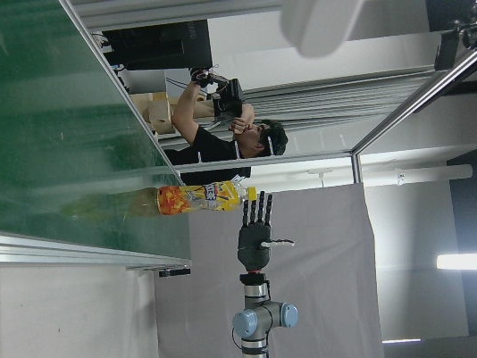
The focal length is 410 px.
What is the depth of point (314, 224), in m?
1.756
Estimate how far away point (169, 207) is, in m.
0.973
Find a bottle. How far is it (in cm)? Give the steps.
Location: (220, 195)
Edge pixels: (205, 185), (207, 208)
Size in pixels = sqrt((207 - 205)**2 + (208 - 185)**2) = 23 px
Physical size ~ 5.7 cm
Depth = focal length * physical size / size in pixels = 410 * 5.7 / 23 = 101.6 cm
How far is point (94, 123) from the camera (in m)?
0.512
